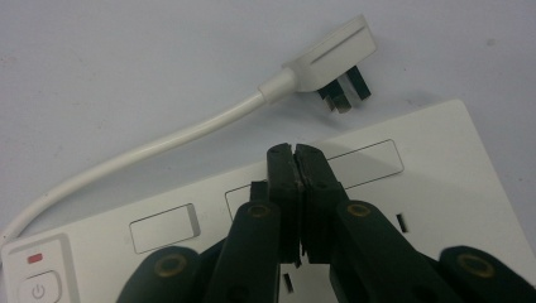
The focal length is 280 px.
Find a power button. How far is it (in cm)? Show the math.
Position in the image: (36, 288)
Edges: (20, 287), (60, 287)
Span in the image = 60 - 20 = 40 px
True span ≈ 1.8 cm
Depth = focal length * true span / span in the image = 280 * 1.8 / 40 = 12.6 cm
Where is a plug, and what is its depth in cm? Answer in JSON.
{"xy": [328, 59], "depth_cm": 10.9}
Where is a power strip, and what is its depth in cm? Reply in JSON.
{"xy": [410, 163], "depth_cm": 10.9}
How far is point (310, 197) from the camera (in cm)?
7.4
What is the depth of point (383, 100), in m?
0.138
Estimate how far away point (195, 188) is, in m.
0.117
